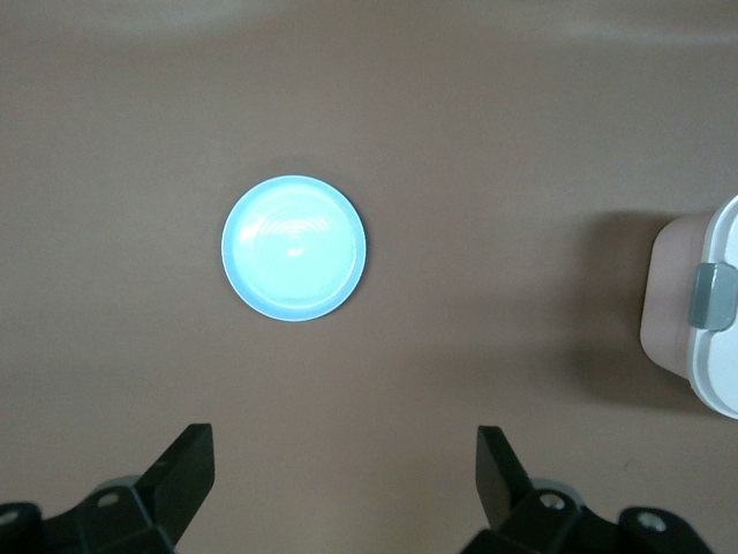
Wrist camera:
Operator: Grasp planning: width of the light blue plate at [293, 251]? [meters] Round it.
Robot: 0.19
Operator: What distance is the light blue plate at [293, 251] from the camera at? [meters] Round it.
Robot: 0.58
